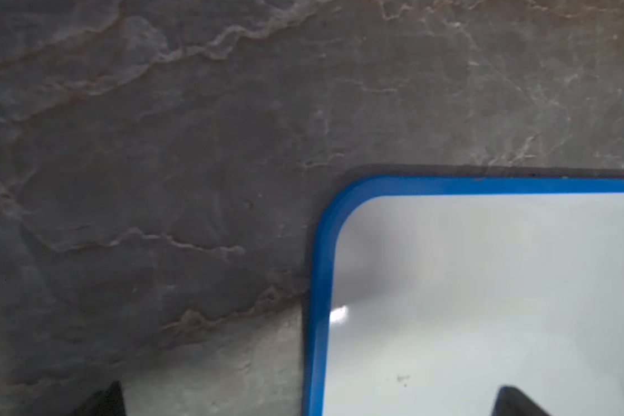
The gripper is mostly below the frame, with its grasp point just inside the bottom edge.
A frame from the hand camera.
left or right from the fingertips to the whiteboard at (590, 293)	right
